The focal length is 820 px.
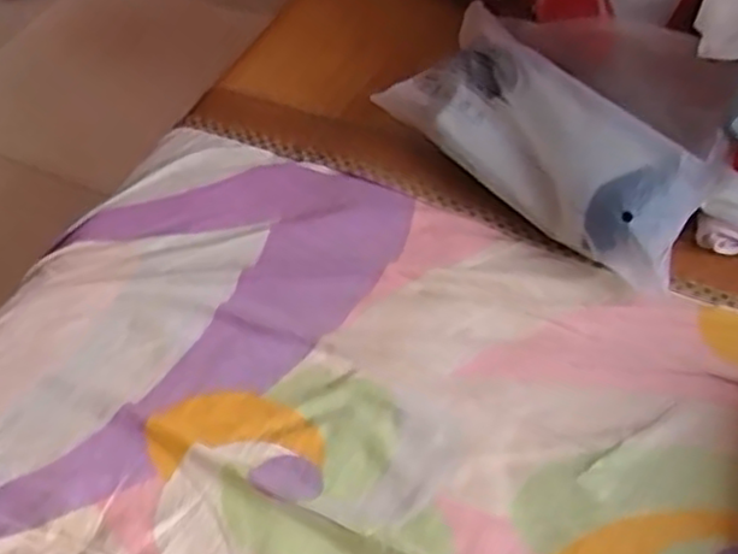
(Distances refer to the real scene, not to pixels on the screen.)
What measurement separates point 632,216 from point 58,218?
142.5 centimetres

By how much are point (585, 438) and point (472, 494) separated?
83 mm

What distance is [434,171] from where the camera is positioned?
25.68 inches

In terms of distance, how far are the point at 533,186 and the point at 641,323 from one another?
0.125m

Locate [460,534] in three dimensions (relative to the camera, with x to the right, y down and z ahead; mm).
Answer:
(54, 153, 491)

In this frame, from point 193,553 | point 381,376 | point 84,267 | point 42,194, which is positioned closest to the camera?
point 193,553

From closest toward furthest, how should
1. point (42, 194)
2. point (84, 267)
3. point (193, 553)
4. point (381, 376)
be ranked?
1. point (193, 553)
2. point (381, 376)
3. point (84, 267)
4. point (42, 194)

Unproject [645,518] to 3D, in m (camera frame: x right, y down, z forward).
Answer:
(0.165, 0.144, 0.492)

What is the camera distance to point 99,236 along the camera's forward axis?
2.133 ft

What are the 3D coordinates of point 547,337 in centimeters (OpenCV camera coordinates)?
(12.4, 4.2, 57.2)

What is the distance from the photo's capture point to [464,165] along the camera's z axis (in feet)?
2.097

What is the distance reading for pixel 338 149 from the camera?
67.8cm

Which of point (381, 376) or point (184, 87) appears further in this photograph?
point (184, 87)

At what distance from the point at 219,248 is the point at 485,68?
0.827 feet

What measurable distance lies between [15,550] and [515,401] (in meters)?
0.326

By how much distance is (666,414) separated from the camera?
0.533 metres

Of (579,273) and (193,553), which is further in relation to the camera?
(579,273)

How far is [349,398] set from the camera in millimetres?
549

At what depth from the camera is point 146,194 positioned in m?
0.677

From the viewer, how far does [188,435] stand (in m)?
0.537

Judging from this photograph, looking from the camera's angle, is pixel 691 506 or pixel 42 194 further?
pixel 42 194

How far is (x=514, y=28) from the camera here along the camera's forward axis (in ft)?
2.289

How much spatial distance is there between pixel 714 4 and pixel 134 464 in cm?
45.0
